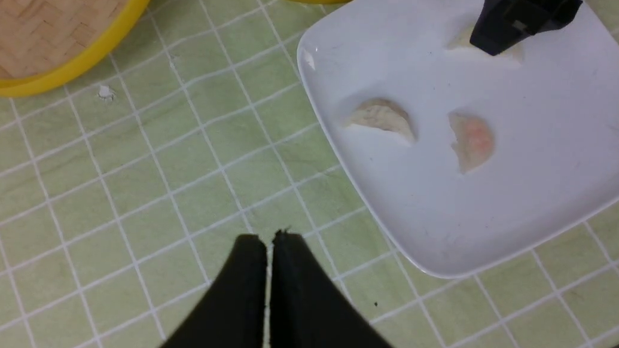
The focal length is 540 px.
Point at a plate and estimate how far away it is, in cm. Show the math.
Pixel: (529, 205)
Endpoints: (348, 175), (610, 35)
Span in pixels = sqrt((610 - 348)^2 + (175 - 35)^2) = 297 px
True span ≈ 23.8 cm
Distance = focal length * true span / span in pixels = 540 * 23.8 / 297 = 43.3 cm
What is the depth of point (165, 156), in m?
0.455
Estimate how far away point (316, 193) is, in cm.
43.7
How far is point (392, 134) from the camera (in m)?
0.440
